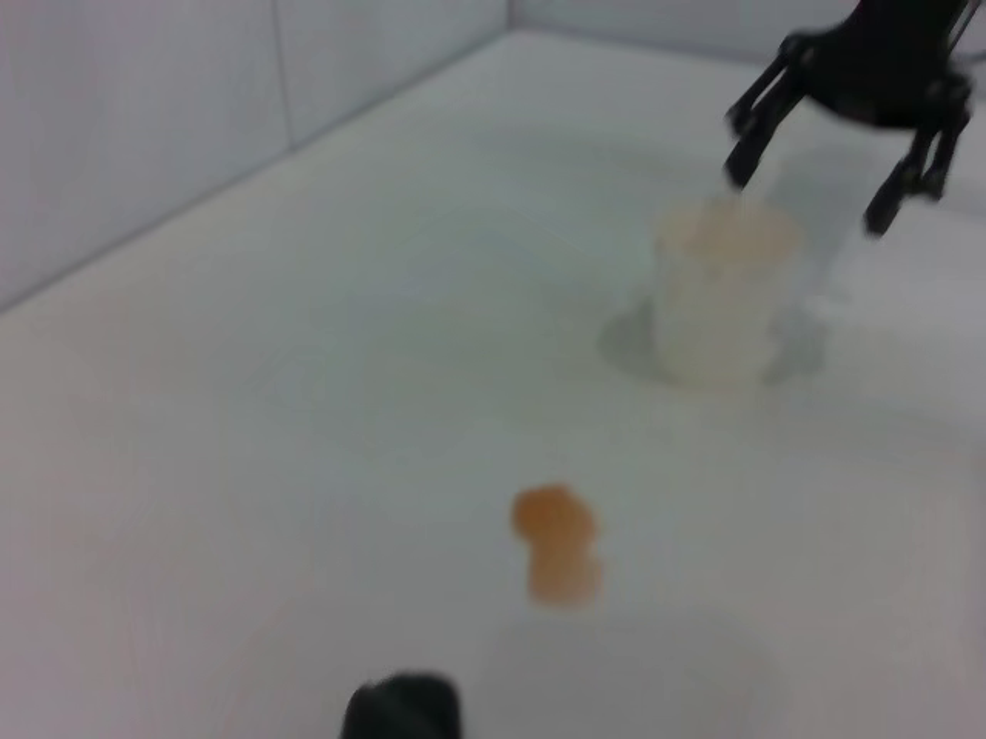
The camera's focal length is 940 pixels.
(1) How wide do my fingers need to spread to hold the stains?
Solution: 1.2 inches
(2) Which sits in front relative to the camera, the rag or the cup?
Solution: The rag
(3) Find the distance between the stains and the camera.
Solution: 15.4 inches
